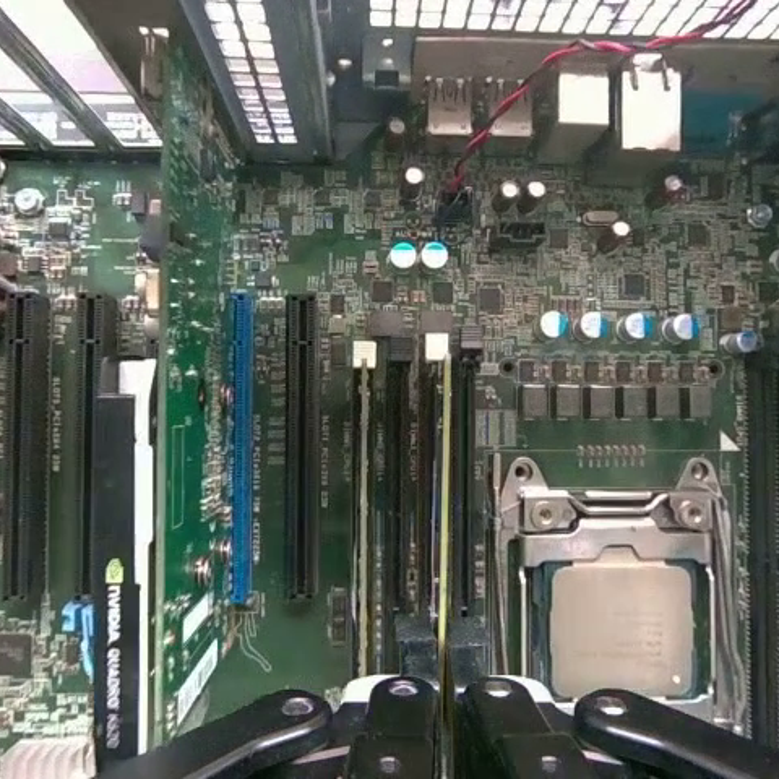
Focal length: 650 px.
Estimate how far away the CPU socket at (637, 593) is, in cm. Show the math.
True size ≈ 7.3 cm
Edges: (499, 593), (734, 593)
Size in pixels = 734 - 499 = 235 px
Depth = focal length * true size / size in pixels = 650 * 7.3 / 235 = 20.2 cm
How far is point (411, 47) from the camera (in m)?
0.171
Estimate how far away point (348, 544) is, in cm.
19.5
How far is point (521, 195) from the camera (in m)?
0.193
